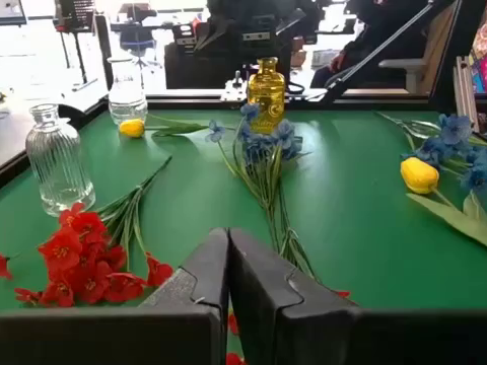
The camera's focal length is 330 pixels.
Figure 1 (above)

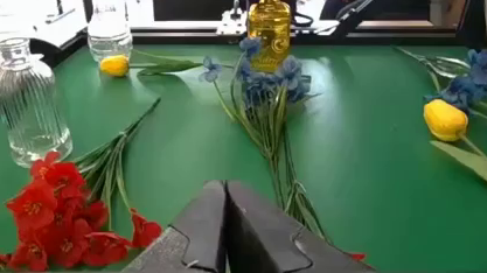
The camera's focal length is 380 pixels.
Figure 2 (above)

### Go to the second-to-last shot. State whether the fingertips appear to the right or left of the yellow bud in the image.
left

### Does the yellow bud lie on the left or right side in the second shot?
right

